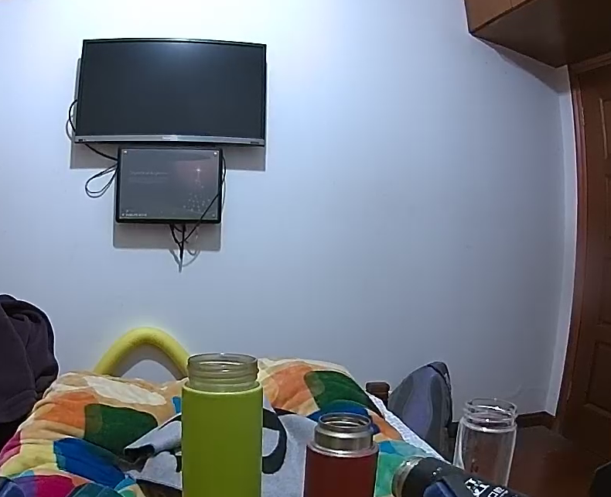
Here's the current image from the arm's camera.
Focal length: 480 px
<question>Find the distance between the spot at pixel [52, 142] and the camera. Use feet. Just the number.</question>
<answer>5.5</answer>
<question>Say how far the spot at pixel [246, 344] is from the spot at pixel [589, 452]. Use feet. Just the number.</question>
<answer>6.2</answer>
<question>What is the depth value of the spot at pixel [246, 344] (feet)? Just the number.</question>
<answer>6.2</answer>
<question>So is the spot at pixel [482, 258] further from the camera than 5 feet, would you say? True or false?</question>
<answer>True</answer>
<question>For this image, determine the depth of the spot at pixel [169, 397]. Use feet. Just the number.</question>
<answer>3.3</answer>
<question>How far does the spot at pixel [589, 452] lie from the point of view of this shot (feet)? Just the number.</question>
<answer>6.6</answer>
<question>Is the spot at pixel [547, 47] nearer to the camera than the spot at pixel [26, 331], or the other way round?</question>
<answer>spot at pixel [26, 331]</answer>
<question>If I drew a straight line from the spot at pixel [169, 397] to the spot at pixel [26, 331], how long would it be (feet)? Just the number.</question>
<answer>1.3</answer>
